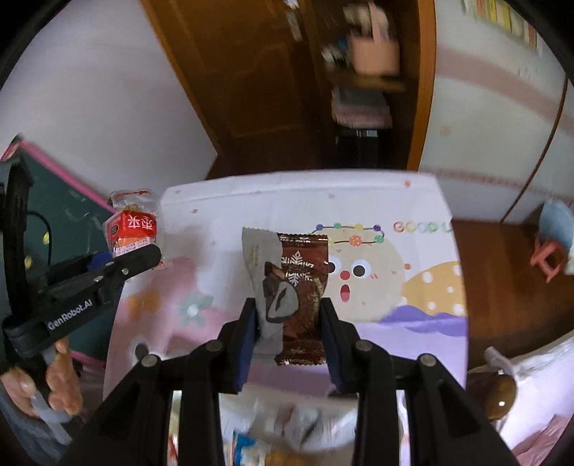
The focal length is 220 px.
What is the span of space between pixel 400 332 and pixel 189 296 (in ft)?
1.109

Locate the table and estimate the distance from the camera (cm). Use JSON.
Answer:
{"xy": [413, 344], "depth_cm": 23.7}

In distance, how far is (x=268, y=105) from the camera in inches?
47.90

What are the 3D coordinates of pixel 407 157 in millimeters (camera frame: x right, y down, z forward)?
(473, -354, 723)

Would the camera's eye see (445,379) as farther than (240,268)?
No

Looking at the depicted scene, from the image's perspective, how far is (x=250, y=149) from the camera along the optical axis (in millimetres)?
1566

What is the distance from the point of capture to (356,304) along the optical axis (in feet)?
0.937

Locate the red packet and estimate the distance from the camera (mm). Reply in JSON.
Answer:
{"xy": [133, 229], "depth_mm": 150}

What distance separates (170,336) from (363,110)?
1.098m

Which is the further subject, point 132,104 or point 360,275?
point 132,104

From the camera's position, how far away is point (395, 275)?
0.954ft

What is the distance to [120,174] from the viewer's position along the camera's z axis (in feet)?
2.547

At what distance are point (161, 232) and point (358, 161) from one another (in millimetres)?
1101

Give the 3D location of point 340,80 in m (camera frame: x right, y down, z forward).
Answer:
(0.191, -0.601, 0.606)

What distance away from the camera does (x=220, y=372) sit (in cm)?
6.7

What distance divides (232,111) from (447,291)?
1.545 m

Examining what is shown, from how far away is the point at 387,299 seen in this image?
0.277 m

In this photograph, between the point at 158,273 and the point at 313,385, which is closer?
the point at 313,385

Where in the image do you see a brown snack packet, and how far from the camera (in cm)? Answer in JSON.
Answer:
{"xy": [292, 283], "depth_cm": 11.6}

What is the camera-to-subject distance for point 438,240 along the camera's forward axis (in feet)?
0.972
